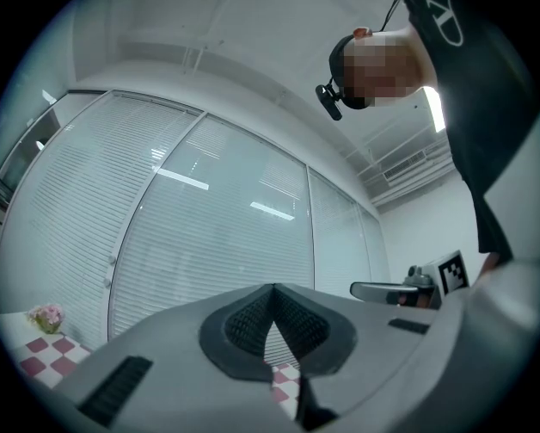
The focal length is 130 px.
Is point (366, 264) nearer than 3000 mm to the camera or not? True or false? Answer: true
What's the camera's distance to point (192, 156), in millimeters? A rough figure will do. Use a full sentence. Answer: The estimated depth of point (192, 156) from the camera is 698 mm.
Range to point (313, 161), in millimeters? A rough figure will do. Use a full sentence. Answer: In this image, the depth of point (313, 161) is roughly 1466 mm.
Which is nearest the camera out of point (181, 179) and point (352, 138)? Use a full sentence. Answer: Of point (181, 179) and point (352, 138), the camera is closer to point (181, 179).
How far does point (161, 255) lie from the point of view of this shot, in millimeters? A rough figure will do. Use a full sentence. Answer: The distance between the lens and point (161, 255) is 451 mm.
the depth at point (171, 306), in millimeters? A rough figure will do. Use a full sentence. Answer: Looking through the camera, point (171, 306) is about 393 mm away.
